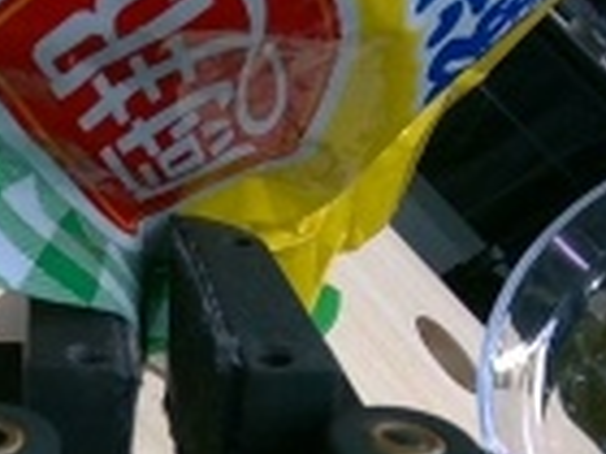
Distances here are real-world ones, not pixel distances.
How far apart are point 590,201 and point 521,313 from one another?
21 millimetres

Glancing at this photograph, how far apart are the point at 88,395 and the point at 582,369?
0.354 ft

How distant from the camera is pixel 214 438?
0.264 ft

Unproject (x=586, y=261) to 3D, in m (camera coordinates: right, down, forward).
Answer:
(0.044, 0.006, 0.168)

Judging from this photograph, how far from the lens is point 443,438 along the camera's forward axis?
7.8 centimetres

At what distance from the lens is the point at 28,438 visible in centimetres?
6.8

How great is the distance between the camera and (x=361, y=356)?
0.438 metres

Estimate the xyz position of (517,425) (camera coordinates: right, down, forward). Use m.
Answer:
(0.033, 0.032, 0.165)

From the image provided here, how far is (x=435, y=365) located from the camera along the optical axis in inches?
19.69

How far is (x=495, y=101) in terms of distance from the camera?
209.1 centimetres

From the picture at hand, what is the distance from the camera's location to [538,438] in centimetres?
16.5

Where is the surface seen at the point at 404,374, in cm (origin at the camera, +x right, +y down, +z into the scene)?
(4.4, 6.8, 46.2)

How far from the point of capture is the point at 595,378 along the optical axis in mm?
166

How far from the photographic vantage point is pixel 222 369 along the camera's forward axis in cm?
7.9
